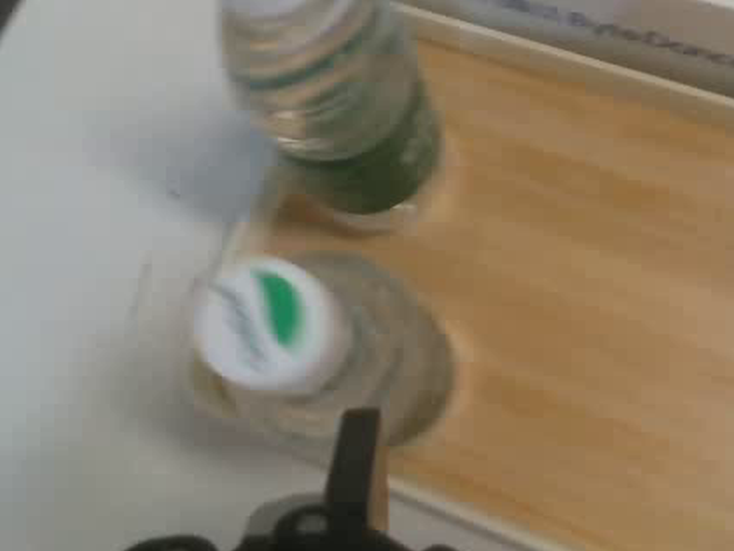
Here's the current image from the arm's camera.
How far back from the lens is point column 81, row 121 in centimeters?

49.3 centimeters

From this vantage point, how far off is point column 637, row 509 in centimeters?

40.6 centimeters

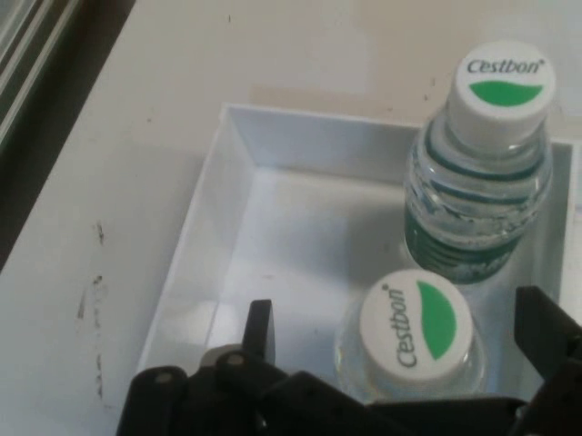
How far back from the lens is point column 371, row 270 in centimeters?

35.3 centimeters

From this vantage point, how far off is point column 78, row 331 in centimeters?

37.3 centimeters

